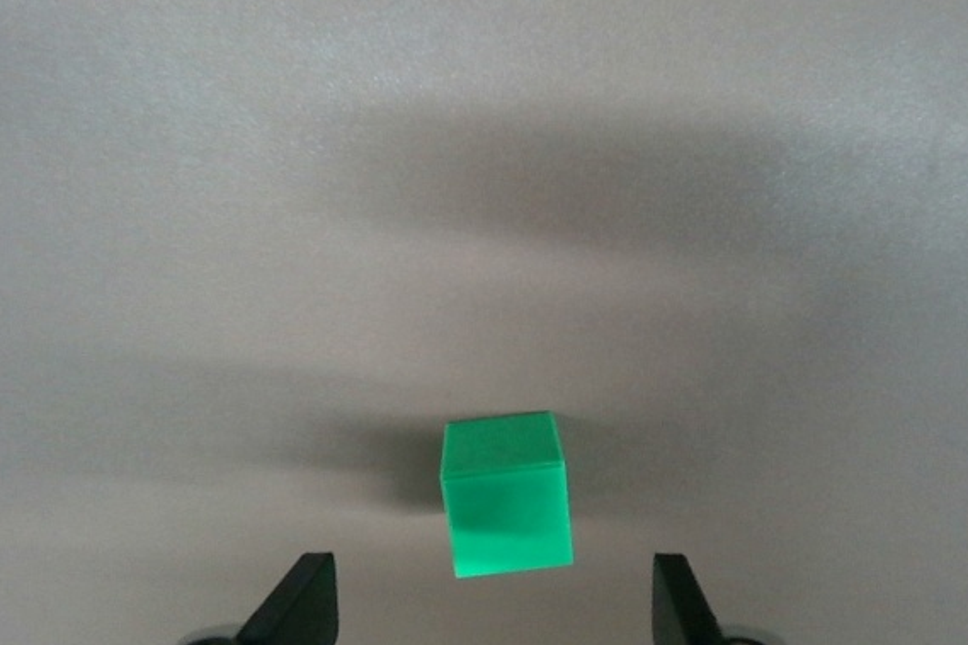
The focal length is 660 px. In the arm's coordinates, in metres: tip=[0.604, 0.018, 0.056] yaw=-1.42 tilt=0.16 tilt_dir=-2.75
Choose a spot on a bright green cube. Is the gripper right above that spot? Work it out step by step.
Bright green cube: pixel (502, 468)
Where the gripper would land: (495, 562)
Error right in the picture: about 0.002 m
Error up in the picture: about 0.028 m
Picture right, in the arm's axes = (cos(yaw), sin(yaw)) = (cos(-1.42), sin(-1.42)) = (0.150, -0.989)
Picture up, in the arm's axes = (-sin(yaw), cos(yaw)) = (0.989, 0.150)
Move = error right * picture right + error up * picture up = 0.002 * (0.150, -0.989) + 0.028 * (0.989, 0.150) = (0.028, 0.002) m
Target = tip + move = (0.604, 0.018) + (0.028, 0.002) = (0.632, 0.020) m
Length of the move = sqrt(0.028^2 + 0.002^2) = 0.028 m
Lined up (within 0.02 m)? 0.028 >= 0.02, so no
